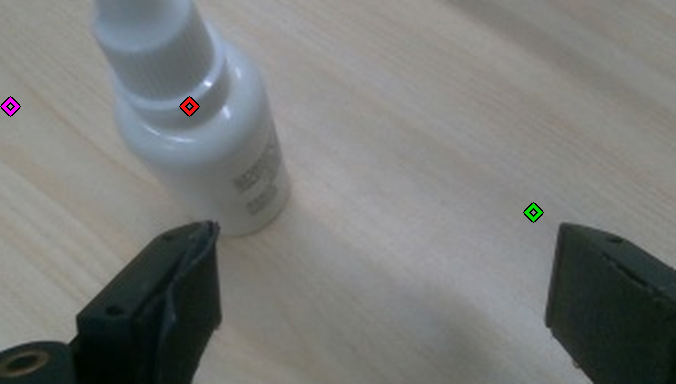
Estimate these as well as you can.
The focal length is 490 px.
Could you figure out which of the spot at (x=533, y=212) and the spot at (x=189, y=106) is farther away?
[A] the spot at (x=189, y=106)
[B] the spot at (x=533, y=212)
[B]
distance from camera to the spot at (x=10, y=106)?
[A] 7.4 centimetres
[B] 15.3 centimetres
[B]
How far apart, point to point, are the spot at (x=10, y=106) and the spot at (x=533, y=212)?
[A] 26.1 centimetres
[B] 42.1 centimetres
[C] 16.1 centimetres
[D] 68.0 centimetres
[C]
